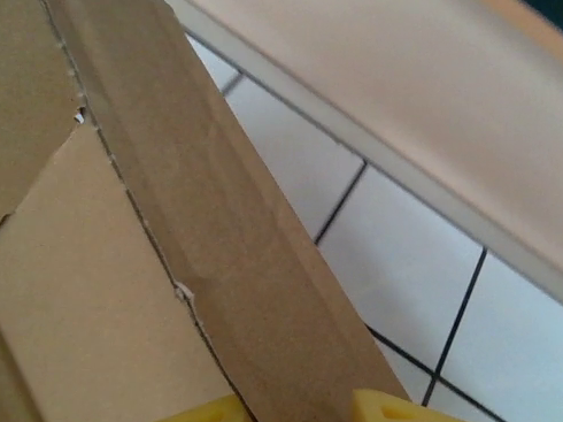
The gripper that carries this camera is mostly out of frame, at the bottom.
The gripper's remaining advance to be level with the brown cardboard box at (46, 355) is 8 centimeters.
Taken left-right from the claw, the brown cardboard box at (46, 355) is located 10 centimeters left.
